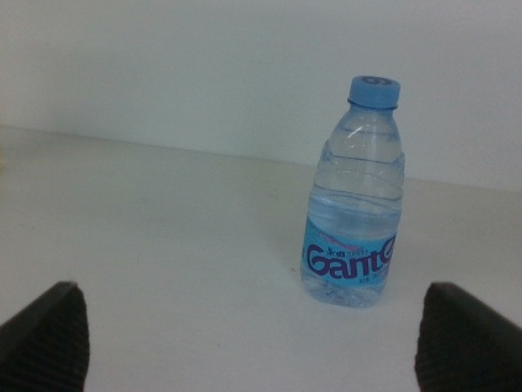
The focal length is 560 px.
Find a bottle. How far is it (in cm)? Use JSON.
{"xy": [358, 179], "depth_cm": 37.1}
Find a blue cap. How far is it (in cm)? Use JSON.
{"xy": [375, 89], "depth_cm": 34.9}
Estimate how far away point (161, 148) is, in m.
0.676
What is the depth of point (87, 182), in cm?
57.8
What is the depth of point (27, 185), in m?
0.564
